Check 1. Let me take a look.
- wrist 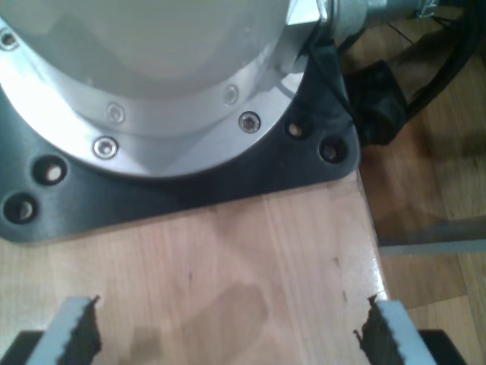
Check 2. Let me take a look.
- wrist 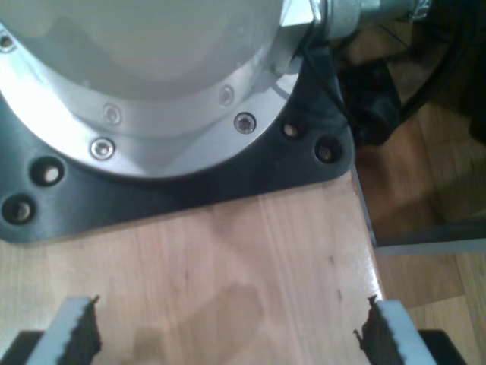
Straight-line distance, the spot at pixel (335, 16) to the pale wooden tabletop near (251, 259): 9.7 cm.
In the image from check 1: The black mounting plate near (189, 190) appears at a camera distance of 18.2 cm.
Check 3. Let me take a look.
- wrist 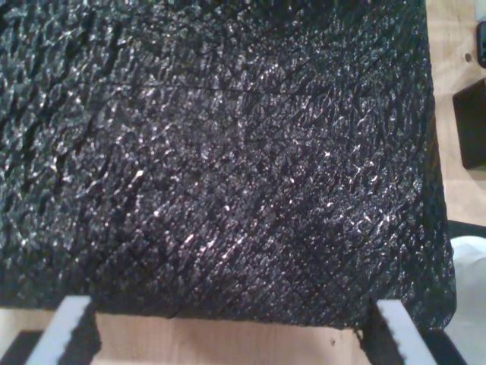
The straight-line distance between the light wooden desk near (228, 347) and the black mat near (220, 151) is 14.0 cm.
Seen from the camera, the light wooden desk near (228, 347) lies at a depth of 29.5 cm.
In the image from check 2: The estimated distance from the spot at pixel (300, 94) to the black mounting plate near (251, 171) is 3.9 cm.
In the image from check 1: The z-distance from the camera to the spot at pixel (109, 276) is 17.7 cm.
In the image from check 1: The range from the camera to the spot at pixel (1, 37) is 17.0 cm.
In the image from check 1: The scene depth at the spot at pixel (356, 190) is 19.7 cm.
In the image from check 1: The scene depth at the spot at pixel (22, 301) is 17.2 cm.
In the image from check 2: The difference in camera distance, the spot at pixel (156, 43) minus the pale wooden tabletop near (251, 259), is -7.3 cm.
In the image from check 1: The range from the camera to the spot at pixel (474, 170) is 102.5 cm.
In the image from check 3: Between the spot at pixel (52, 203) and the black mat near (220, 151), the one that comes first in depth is the spot at pixel (52, 203).
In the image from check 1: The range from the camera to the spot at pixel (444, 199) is 100.4 cm.
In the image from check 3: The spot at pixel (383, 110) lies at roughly 26.2 cm from the camera.
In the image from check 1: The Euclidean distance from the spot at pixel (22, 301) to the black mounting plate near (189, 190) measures 7.3 cm.
